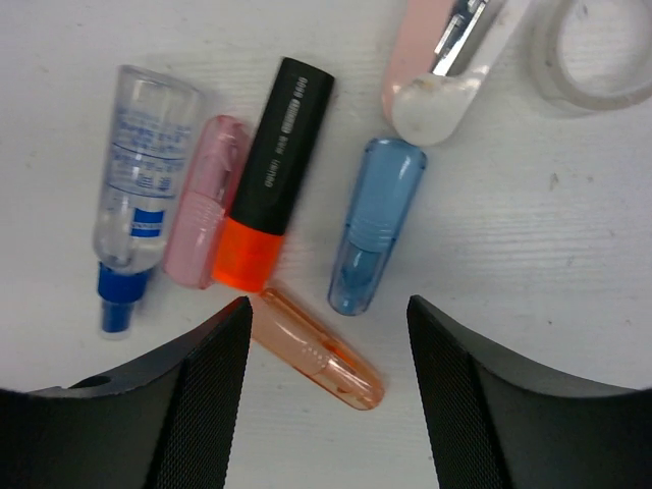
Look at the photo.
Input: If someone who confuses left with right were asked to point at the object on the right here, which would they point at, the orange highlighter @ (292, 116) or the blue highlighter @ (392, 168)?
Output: The orange highlighter
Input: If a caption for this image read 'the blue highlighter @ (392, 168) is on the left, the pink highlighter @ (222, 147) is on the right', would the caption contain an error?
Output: Yes
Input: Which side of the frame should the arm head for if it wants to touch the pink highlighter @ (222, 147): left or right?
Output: Left
